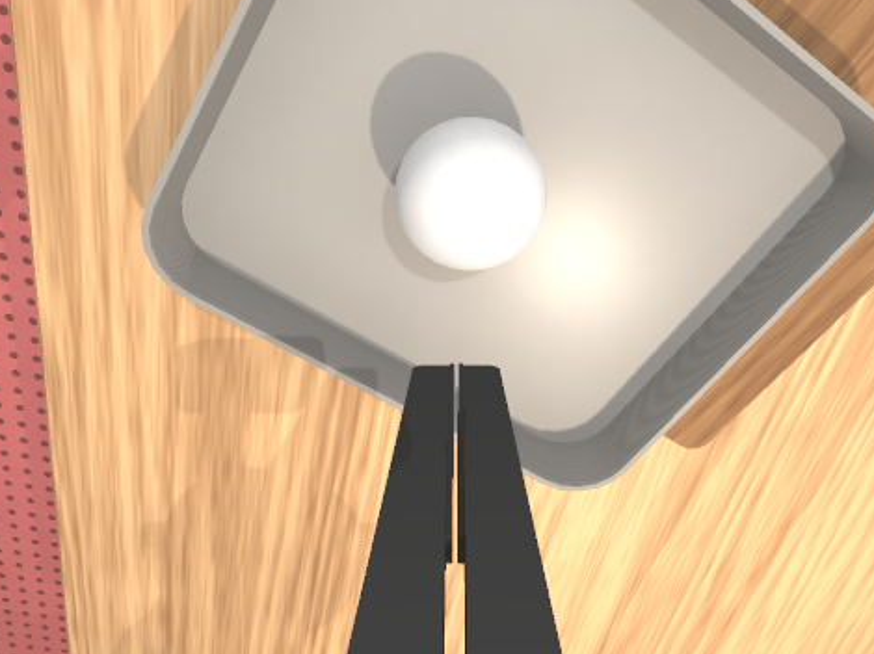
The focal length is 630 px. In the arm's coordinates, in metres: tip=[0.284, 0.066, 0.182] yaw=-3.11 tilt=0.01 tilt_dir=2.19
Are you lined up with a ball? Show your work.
Ball: pixel (471, 194)
Where the gripper would land: (455, 190)
Error right in the picture ~ 0.006 m
Error up in the picture ~ 0.000 m
Picture right, in the arm's axes = (cos(yaw), sin(yaw)) = (cos(-3.11), sin(-3.11)) = (-1.000, -0.032)
Picture up, in the arm's axes = (-sin(yaw), cos(yaw)) = (0.032, -1.000)
Move = error right * picture right + error up * picture up = 0.006 * (-1.000, -0.032) + 0.000 * (0.032, -1.000) = (-0.006, 0.000) m
Target = tip + move = (0.284, 0.066) + (-0.006, 0.000) = (0.278, 0.066) m
Distance to move = sqrt((-0.006)**2 + 0.000**2) = 0.006 m
Lined up (within 0.02 m)? 0.006 < 0.02, so yes
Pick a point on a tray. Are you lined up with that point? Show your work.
Tray: pixel (543, 39)
Where the gripper would land: (455, 190)
Error right in the picture ~ 0.036 m
Error up in the picture ~ 0.047 m
Picture right, in the arm's axes = (cos(yaw), sin(yaw)) = (cos(-3.11), sin(-3.11)) = (-1.000, -0.032)
Picture up, in the arm's axes = (-sin(yaw), cos(yaw)) = (0.032, -1.000)
Move = error right * picture right + error up * picture up = 0.036 * (-1.000, -0.032) + 0.047 * (0.032, -1.000) = (-0.034, -0.048) m
Target = tip + move = (0.284, 0.066) + (-0.034, -0.048) = (0.250, 0.018) m
Distance to move = sqrt((-0.034)**2 + (-0.048)**2) = 0.059 m
Lined up (within 0.02 m)? 0.059 >= 0.02, so no
